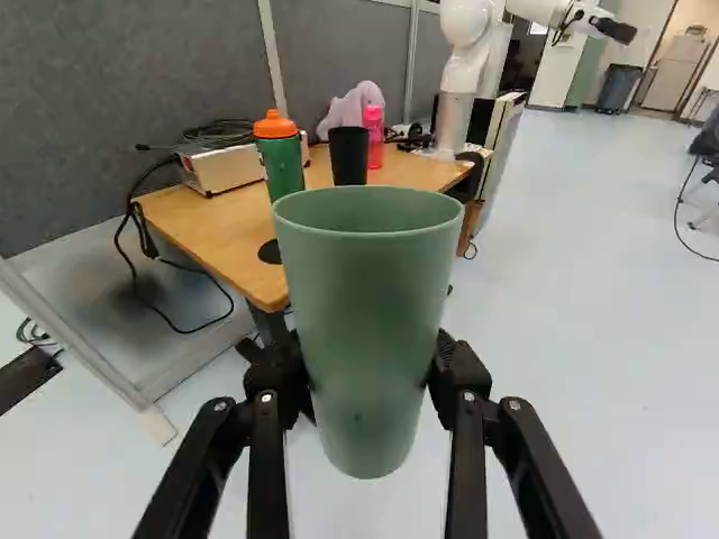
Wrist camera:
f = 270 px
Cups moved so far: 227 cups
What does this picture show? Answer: A two-fingered gripper is holding a green cup in front of a wooden table with bottles and other items on it.
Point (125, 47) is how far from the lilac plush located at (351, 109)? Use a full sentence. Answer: In the real scene, the lilac plush located at (351, 109) and point (125, 47) are separated by 61.1 centimetres, point to point.
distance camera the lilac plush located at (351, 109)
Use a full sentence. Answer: The lilac plush located at (351, 109) sits 94.1 centimetres from the camera.
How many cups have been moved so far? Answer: 227 cups have been moved so far.
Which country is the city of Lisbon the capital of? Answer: Portugal
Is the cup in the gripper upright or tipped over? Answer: Upright
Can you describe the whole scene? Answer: A black gripper holds a green cup in a room with a pale, shiny floor. Behind it is a wooden table with bottles, a black cup, a soft lilac item and a metal box with cables, next to grey partition panels. A white robot arm stands at the far end of the table, and a grey bin is visible in the background.
